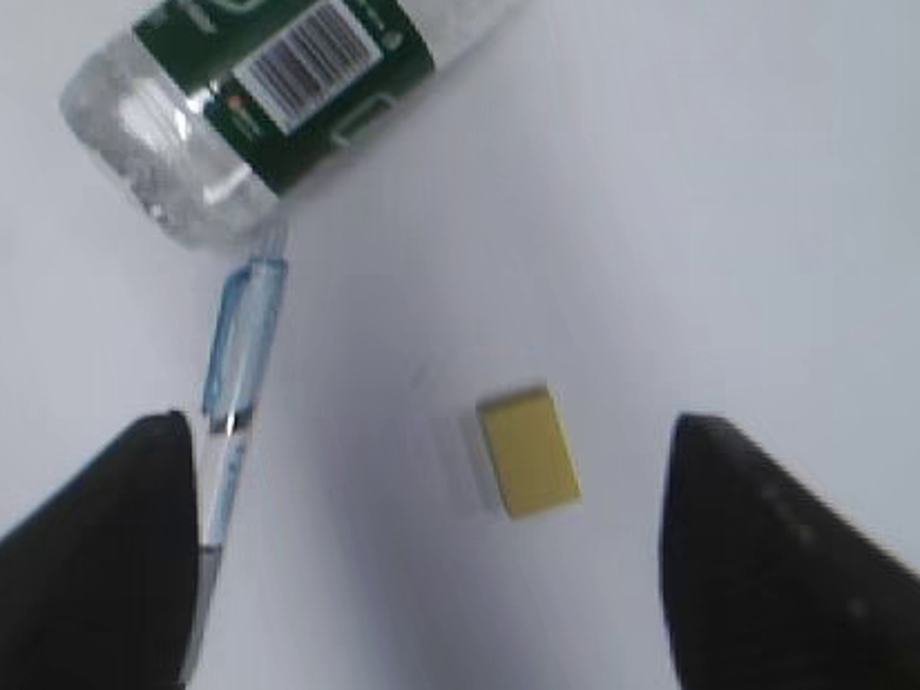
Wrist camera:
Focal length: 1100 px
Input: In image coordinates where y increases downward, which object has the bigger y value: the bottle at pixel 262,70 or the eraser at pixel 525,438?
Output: The eraser
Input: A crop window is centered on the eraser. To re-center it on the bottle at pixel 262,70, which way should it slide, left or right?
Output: Left
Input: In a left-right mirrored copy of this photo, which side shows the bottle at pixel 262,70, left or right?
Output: Right
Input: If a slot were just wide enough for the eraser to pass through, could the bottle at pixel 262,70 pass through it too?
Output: No
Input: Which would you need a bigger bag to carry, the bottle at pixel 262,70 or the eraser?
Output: The bottle
